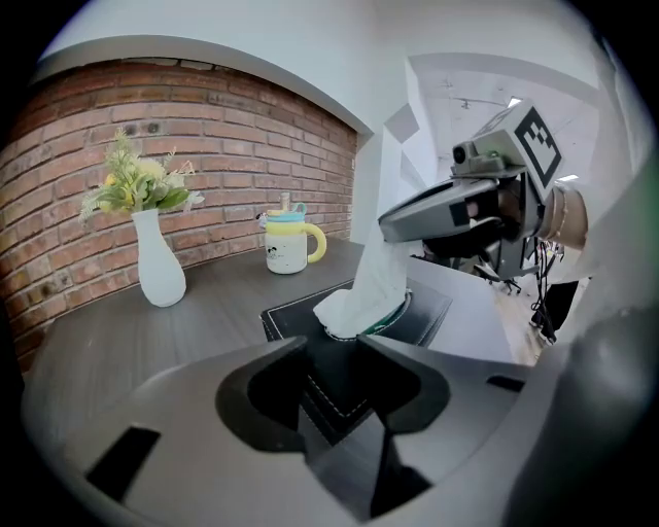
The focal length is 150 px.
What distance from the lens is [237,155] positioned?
1.411 ft

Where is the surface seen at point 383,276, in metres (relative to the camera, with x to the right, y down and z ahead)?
(0.049, 0.012, 0.136)

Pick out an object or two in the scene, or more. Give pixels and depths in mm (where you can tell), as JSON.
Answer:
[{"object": "tissue", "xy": [376, 278], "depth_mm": 134}, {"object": "box", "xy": [293, 313], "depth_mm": 147}, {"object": "red brick wall", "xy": [154, 133]}]

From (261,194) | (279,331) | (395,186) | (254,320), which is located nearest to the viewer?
(279,331)

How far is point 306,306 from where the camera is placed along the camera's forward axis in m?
0.16

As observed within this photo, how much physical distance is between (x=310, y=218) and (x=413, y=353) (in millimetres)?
800

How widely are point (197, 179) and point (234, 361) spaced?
566mm

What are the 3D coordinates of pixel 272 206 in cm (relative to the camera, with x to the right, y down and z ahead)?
(-24.2, -24.1, 60.8)

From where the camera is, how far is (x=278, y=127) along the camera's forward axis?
49.6 centimetres

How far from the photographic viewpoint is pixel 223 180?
1.404 ft

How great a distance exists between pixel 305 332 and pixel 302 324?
1.1 cm

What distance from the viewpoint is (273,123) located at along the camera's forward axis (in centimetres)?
47.3

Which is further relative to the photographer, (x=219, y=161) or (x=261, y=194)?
(x=261, y=194)

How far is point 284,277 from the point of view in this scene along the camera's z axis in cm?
41.2

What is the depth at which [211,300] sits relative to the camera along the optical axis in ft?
0.95

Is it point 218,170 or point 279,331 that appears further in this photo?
point 218,170

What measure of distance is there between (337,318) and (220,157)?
601mm

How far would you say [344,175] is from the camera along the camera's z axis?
91.2cm
